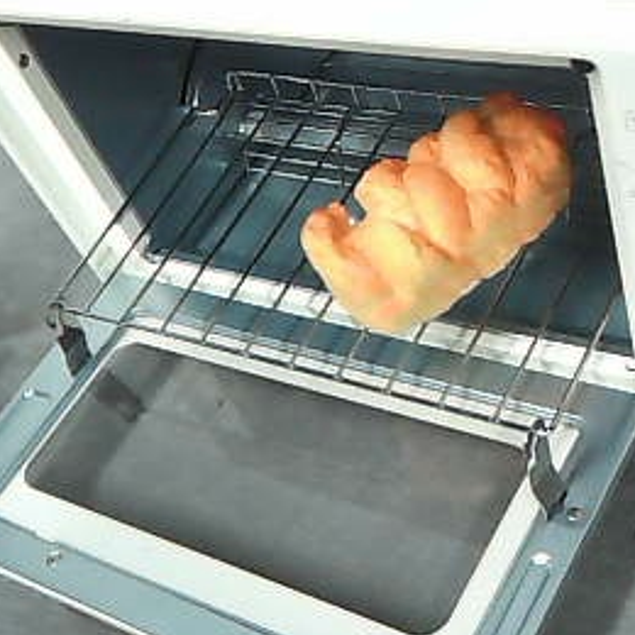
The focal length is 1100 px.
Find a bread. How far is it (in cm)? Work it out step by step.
Position in the image: (433, 208)
Edges: (333, 294), (563, 124)
Apparent span = √((563 − 333)² + (294 − 124)²) = 286 px
Real span ≈ 10.5 cm
Distance = focal length × real span / apparent span = 1100 × 10.5 / 286 = 40.4 cm
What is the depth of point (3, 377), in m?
0.61
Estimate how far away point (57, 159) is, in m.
0.50
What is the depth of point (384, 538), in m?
0.47
